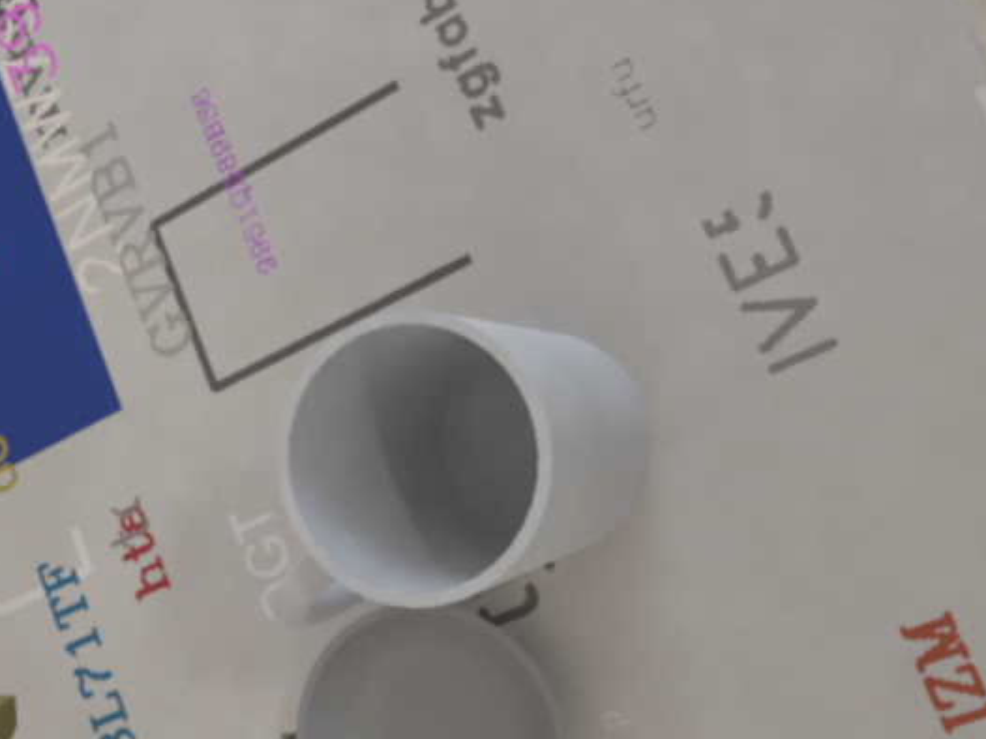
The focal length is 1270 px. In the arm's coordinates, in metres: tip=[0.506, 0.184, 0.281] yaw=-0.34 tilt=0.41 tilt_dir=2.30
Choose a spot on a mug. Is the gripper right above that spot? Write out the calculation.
Mug: at (448, 460)
Spot straight below the gripper: (782, 518)
Error right in the image ≈ -0.100 m
Error up in the image ≈ 0.012 m
Image right, in the arm's axes = (cos(yaw), sin(yaw)) = (cos(-0.34), sin(-0.34)) = (0.943, -0.333)
Image up, in the arm's axes = (-sin(yaw), cos(yaw)) = (0.333, 0.943)
Move = error right · image right + error up · image up = -0.100 · (0.943, -0.333) + 0.012 · (0.333, 0.943) = (-0.090, 0.045) m
Target = tip + move = (0.506, 0.184) + (-0.090, 0.045) = (0.416, 0.229) m
Distance to move = √((-0.090)² + 0.045²) = 0.101 m
Lined up (within 0.02 m)? 0.101 ≥ 0.02, so no
